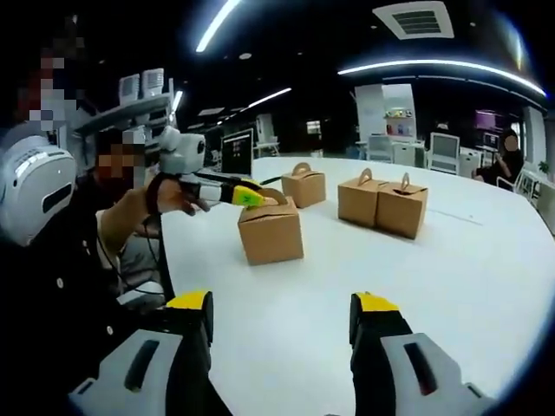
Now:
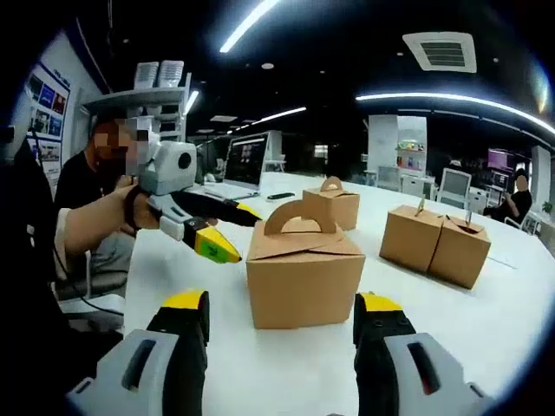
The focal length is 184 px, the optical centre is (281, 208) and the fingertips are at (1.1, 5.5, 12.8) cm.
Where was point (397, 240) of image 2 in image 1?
[347, 205]
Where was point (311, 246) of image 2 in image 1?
[270, 212]
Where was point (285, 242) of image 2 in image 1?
[257, 212]
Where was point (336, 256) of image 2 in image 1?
[282, 215]
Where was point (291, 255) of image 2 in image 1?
[259, 218]
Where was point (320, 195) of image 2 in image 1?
[291, 178]
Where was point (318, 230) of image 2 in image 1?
[277, 204]
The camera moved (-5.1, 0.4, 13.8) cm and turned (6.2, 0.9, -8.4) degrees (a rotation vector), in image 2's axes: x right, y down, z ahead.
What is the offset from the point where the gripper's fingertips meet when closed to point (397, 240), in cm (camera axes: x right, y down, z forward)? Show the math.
Match in image 1: (347, 205)
Lens distortion: too large to triangulate
Depth: about 25.3 cm
Right of the camera: about 18.8 cm
Down from the camera: about 5.2 cm
Offset = (right, down, depth) - fingertips = (18.8, 5.2, 25.3) - (1.1, 5.5, 12.8) = (17.7, -0.3, 12.5) cm
Is that point where the fingertips would close? no
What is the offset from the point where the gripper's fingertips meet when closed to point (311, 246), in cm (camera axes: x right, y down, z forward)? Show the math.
Match in image 1: (270, 212)
Lens distortion: small
Corrected for the turn = (270, 212) rotated by (-6.2, -0.9, 8.4) degrees = (265, 230)
Parallax in x = 265 - 311 = -46 px
Pixels from centre = 265 - 281 = -16 px
Depth = (focal length * move right - pixels from centre * move ahead) / parallax = (184 * (-5.1) - (-16) * 13.8) / (-46) = (-938.4 - (-220.8)) / (-46) = -717.6 / (-46) = 15.6 cm
Right of the camera = (x - centre x) * depth / focal length = (311 - 281) * 15.6 / 184 = 2.5 cm
Down from the camera = (y - centre y) * depth / focal length = (246 - 208) * 15.6 / 184 = 3.2 cm
Offset = (right, down, depth) - fingertips = (2.5, 3.2, 15.6) - (1.1, 5.5, 12.8) = (1.4, -2.3, 2.8) cm
Is that point where the fingertips would close? no
